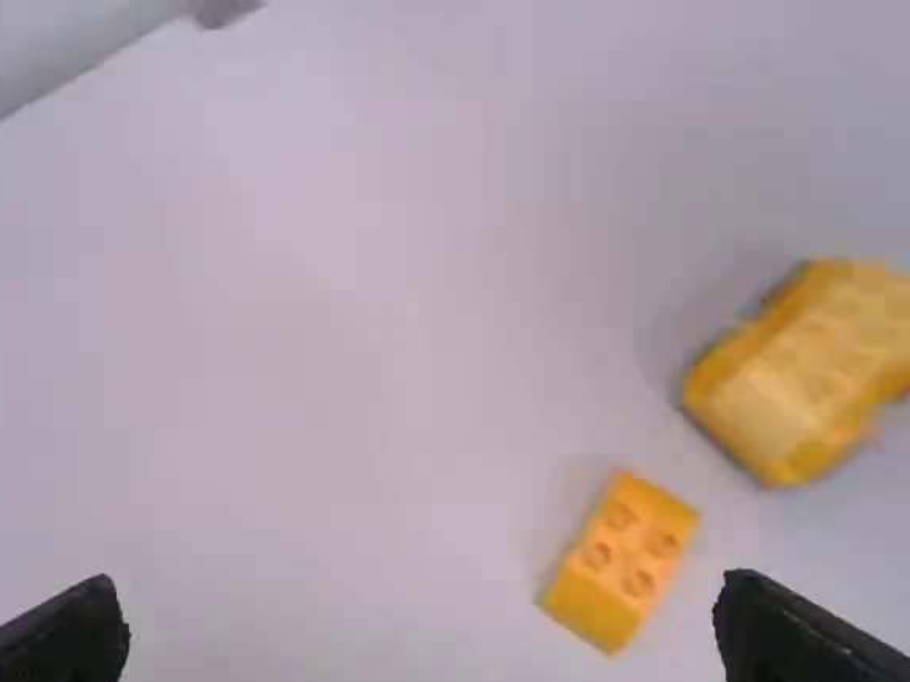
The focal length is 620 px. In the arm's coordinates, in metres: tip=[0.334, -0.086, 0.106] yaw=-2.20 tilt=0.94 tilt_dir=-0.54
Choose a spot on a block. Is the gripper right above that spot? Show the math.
Block: at (611, 581)
Going straight down, the gripper lands at: (471, 660)
Gap right in the picture ~ 0.050 m
Gap up in the picture ~ 0.024 m
Picture right, in the arm's axes = (cos(yaw), sin(yaw)) = (cos(-2.20), sin(-2.20)) = (-0.589, -0.808)
Picture up, in the arm's axes = (-sin(yaw), cos(yaw)) = (0.808, -0.589)
Move = gap right * picture right + gap up * picture up = 0.050 * (-0.589, -0.808) + 0.024 * (0.808, -0.589) = (-0.010, -0.055) m
New position = tip + move = (0.334, -0.086) + (-0.010, -0.055) = (0.324, -0.141) m
Length of the move = sqrt((-0.010)**2 + (-0.055)**2) = 0.056 m
Lined up (within 0.02 m)? 0.056 >= 0.02, so no
